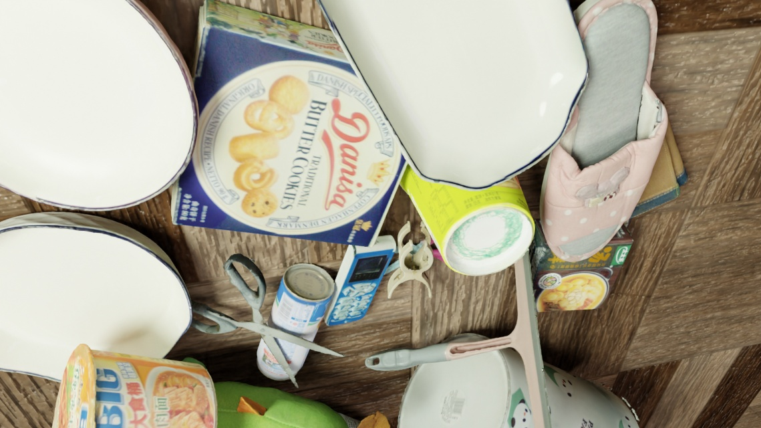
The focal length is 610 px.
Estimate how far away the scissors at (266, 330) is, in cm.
61.5
